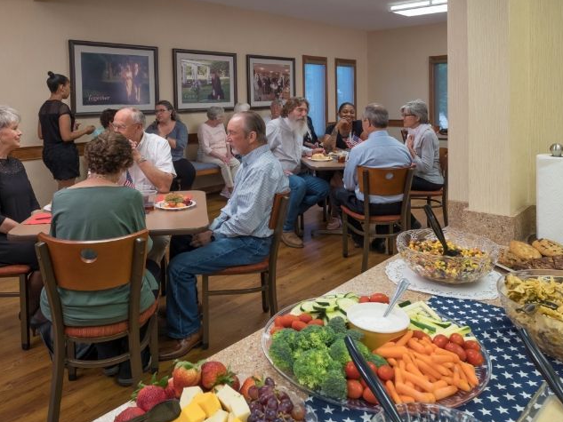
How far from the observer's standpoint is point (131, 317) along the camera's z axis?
84.2 inches

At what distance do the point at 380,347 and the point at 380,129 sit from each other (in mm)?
3600

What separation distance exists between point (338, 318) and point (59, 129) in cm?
485

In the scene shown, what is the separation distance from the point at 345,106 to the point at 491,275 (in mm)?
5122

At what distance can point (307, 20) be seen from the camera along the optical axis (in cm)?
896

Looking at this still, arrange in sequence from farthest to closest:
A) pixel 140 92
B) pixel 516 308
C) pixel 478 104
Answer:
pixel 140 92 > pixel 478 104 > pixel 516 308

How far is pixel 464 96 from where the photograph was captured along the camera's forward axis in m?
2.02

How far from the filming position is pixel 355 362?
2.86 feet

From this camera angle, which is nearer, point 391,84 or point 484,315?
point 484,315

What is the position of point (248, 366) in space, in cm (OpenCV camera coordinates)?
(-7, 31, 105)

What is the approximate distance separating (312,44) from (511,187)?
7.87 metres

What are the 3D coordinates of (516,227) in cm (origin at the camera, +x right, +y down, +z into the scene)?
(79, 6, 183)

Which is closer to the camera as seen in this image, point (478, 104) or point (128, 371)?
point (478, 104)

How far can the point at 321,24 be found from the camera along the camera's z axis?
9.30 m

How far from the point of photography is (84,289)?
1.97m

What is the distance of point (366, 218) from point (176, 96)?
3869 millimetres

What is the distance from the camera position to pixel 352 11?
8257 mm

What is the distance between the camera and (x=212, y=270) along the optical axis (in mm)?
2776

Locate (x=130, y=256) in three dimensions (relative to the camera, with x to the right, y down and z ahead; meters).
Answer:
(-0.57, 0.17, 1.98)

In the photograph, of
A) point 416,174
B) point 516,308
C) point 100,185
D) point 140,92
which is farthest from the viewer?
point 140,92

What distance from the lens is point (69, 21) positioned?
5.70 meters

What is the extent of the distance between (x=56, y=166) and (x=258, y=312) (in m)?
3.10

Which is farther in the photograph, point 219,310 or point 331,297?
point 219,310
